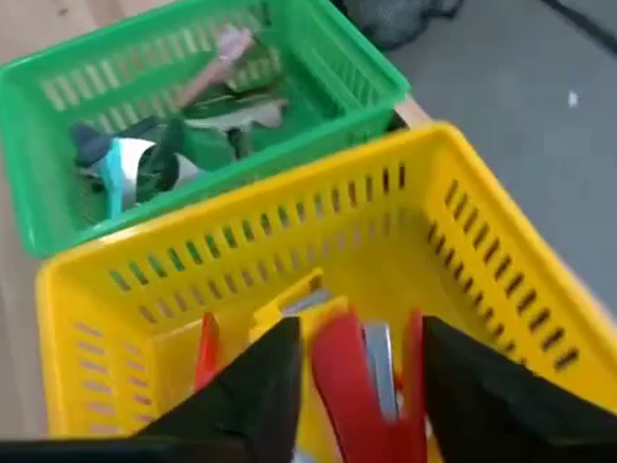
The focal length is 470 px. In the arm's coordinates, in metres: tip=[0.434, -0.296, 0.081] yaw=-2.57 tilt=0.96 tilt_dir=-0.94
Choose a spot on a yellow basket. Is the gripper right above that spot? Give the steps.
Yellow basket: pixel (485, 269)
Spot straight below the gripper: (367, 424)
Gap right in the image ≈ 0.045 m
Gap up in the image ≈ 0.048 m
Image right, in the arm's axes = (cos(yaw), sin(yaw)) = (cos(-2.57), sin(-2.57)) = (-0.841, -0.541)
Image up, in the arm's axes = (-sin(yaw), cos(yaw)) = (0.541, -0.841)
Move = gap right × image right + gap up × image up = 0.045 × (-0.841, -0.541) + 0.048 × (0.541, -0.841) = (-0.012, -0.065) m
New position = tip + move = (0.434, -0.296) + (-0.012, -0.065) = (0.422, -0.361) m
Distance to move = √((-0.012)² + (-0.065)²) = 0.066 m
Lined up (within 0.02 m)? 0.066 ≥ 0.02, so no
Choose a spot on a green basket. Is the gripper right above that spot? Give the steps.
Green basket: pixel (327, 66)
Spot straight below the gripper: (367, 424)
Gap right in the image ≈ -0.013 m
Gap up in the image ≈ 0.162 m
Image right, in the arm's axes = (cos(yaw), sin(yaw)) = (cos(-2.57), sin(-2.57)) = (-0.841, -0.541)
Image up, in the arm's axes = (-sin(yaw), cos(yaw)) = (0.541, -0.841)
Move = gap right × image right + gap up × image up = -0.013 × (-0.841, -0.541) + 0.162 × (0.541, -0.841) = (0.099, -0.129) m
New position = tip + move = (0.434, -0.296) + (0.099, -0.129) = (0.533, -0.425) m
Distance to move = √(0.099² + (-0.129)²) = 0.163 m
Lined up (within 0.02 m)? 0.163 ≥ 0.02, so no
